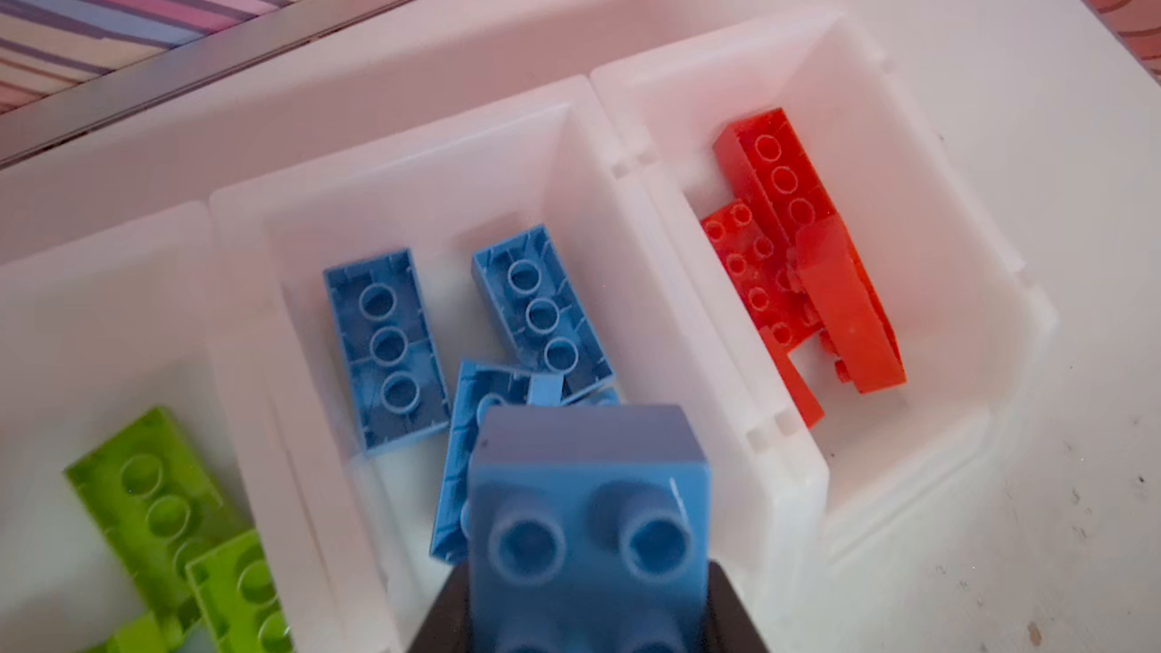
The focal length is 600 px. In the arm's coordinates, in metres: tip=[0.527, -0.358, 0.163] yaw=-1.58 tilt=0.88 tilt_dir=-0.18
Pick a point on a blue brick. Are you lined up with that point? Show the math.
Blue brick: at (586, 481)
Spot straight below the gripper: (578, 606)
Offset right in the picture ≈ -0.005 m
Offset up in the picture ≈ 0.016 m
Picture right, in the arm's axes = (cos(yaw), sin(yaw)) = (cos(-1.58), sin(-1.58)) = (-0.009, -1.000)
Picture up, in the arm's axes = (-sin(yaw), cos(yaw)) = (1.000, -0.009)
Move = offset right × picture right + offset up × picture up = -0.005 × (-0.009, -1.000) + 0.016 × (1.000, -0.009) = (0.016, 0.005) m
Target = tip + move = (0.527, -0.358) + (0.016, 0.005) = (0.543, -0.353) m
Distance to move = √(0.016² + 0.005²) = 0.017 m
Lined up (within 0.02 m)? 0.017 < 0.02, so yes
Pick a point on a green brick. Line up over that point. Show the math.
Green brick: at (229, 574)
Spot straight below the gripper: (578, 606)
Offset right in the picture ≈ -0.087 m
Offset up in the picture ≈ 0.000 m
Picture right, in the arm's axes = (cos(yaw), sin(yaw)) = (cos(-1.58), sin(-1.58)) = (-0.009, -1.000)
Picture up, in the arm's axes = (-sin(yaw), cos(yaw)) = (1.000, -0.009)
Move = offset right × picture right + offset up × picture up = -0.087 × (-0.009, -1.000) + 0.000 × (1.000, -0.009) = (0.001, 0.087) m
Target = tip + move = (0.527, -0.358) + (0.001, 0.087) = (0.528, -0.271) m
Distance to move = √(0.001² + 0.087²) = 0.087 m
Lined up already (within 0.02 m)? 0.087 ≥ 0.02, so no
